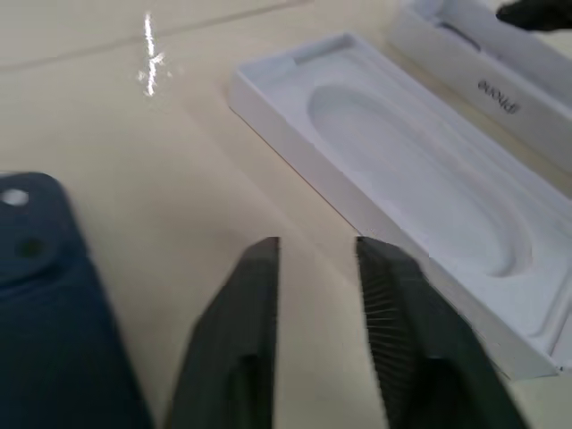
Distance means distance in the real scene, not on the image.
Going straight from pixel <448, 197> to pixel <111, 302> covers 15.8 cm.
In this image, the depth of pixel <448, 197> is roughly 18.0 cm.
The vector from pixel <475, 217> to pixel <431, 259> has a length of 6.4 cm.
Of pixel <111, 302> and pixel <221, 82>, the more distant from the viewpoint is pixel <221, 82>.
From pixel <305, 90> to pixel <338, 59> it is 4.2 cm.
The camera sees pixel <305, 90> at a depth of 18.5 cm.
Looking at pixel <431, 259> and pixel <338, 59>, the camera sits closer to pixel <431, 259>.
